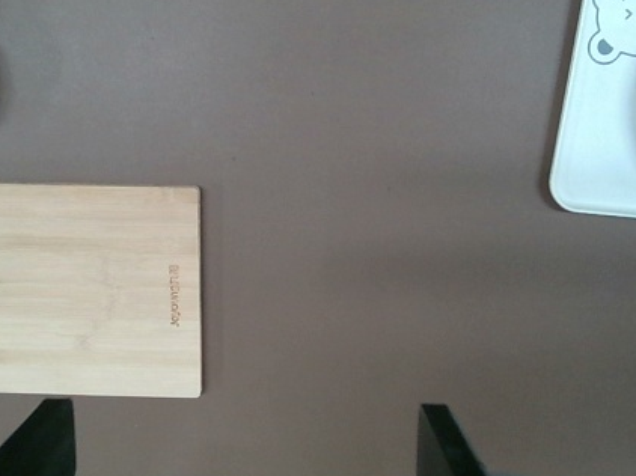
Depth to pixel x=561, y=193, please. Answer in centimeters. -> ~63.3 centimeters.
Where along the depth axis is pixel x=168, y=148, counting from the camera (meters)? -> ~0.603 meters.
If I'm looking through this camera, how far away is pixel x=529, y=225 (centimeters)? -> ~64.4 centimeters.
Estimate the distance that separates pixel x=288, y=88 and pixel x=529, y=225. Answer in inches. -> ~11.7 inches.
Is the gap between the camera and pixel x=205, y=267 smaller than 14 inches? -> Nope.
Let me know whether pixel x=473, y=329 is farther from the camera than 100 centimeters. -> Nope.
